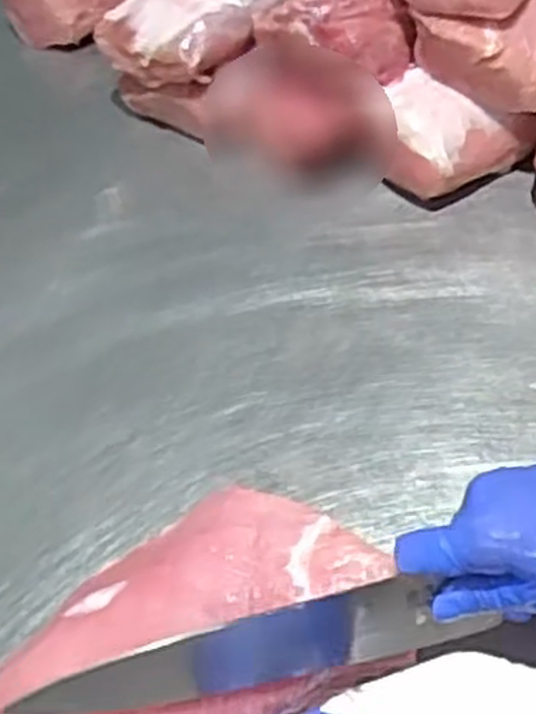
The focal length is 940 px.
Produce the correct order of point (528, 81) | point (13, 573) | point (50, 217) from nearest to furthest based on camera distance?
point (13, 573) → point (528, 81) → point (50, 217)

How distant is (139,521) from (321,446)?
123mm

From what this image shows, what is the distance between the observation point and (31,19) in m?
0.888

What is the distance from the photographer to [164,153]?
0.802m

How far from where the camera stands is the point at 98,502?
60.4 centimetres

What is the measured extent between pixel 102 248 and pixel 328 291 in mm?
183

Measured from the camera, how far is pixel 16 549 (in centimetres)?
58.7

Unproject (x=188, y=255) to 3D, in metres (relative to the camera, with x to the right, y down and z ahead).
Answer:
(-0.058, -0.076, 0.714)

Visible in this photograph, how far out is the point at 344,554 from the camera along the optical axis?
1.643 ft

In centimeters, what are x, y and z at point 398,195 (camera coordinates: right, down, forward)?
(10.4, -12.7, 73.1)

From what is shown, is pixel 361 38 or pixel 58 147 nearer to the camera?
pixel 361 38

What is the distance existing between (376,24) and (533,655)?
46.3 cm

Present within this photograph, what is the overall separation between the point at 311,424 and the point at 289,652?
0.182 m

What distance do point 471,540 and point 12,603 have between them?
0.281 m

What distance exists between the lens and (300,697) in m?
0.482

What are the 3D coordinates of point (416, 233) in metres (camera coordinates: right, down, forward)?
(0.115, -0.094, 0.712)

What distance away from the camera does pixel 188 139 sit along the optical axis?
0.800 meters

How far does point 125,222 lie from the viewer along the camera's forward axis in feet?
2.471

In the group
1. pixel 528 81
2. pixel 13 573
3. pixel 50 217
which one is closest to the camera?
pixel 13 573

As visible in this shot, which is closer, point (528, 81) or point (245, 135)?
point (528, 81)

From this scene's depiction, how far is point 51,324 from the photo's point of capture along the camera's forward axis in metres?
0.695

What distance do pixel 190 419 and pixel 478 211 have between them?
0.279 metres
